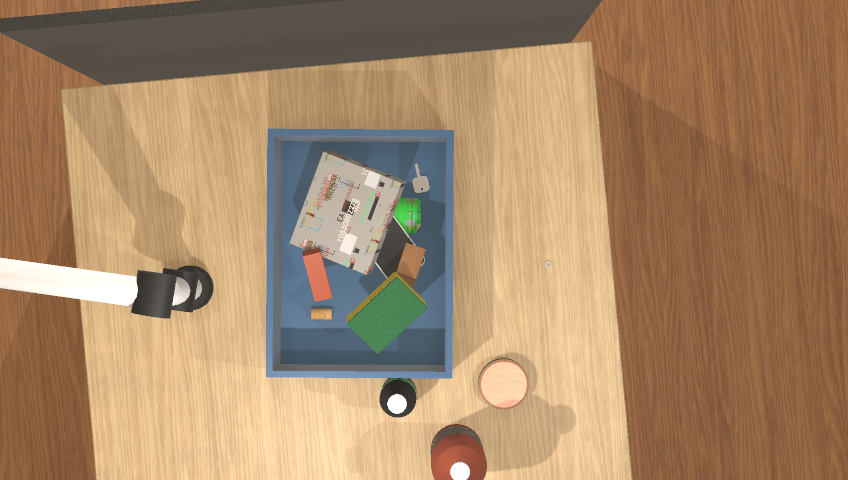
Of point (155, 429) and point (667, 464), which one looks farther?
point (667, 464)

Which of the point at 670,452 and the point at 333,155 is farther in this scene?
the point at 670,452

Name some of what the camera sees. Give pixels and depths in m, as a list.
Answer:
- box [347, 211]: 3.044 m
- bottle [398, 397]: 2.954 m

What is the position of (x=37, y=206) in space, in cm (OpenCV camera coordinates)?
(-81.1, -7.0, 393.4)

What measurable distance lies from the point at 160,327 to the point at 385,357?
0.386 metres

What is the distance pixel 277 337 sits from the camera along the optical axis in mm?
3114

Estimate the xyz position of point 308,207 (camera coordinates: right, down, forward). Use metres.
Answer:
(-0.188, -0.053, 3.055)

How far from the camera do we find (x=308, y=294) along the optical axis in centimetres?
318.2

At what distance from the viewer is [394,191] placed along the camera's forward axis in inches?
119.18

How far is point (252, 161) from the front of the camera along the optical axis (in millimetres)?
3186

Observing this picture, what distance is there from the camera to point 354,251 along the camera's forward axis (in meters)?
3.048

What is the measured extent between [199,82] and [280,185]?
22.6 centimetres

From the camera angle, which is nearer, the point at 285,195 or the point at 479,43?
the point at 285,195

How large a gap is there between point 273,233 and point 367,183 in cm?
17.2

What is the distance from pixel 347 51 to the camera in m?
3.501

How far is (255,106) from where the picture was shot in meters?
3.186

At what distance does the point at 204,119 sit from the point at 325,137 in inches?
9.68

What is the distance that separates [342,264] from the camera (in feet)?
10.020
